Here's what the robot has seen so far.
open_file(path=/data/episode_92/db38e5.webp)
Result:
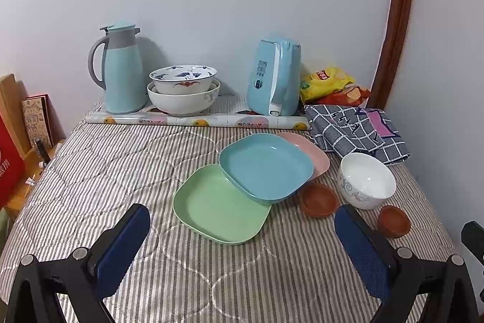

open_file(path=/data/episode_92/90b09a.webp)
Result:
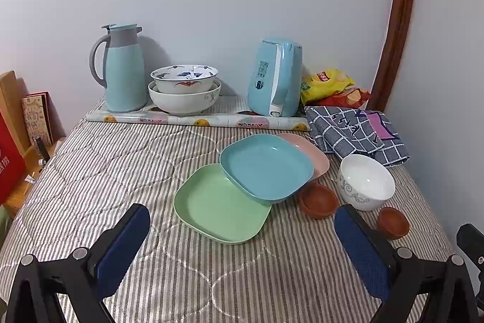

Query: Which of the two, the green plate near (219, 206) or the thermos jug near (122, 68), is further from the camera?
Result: the thermos jug
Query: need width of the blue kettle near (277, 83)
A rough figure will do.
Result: approx. 133 millimetres
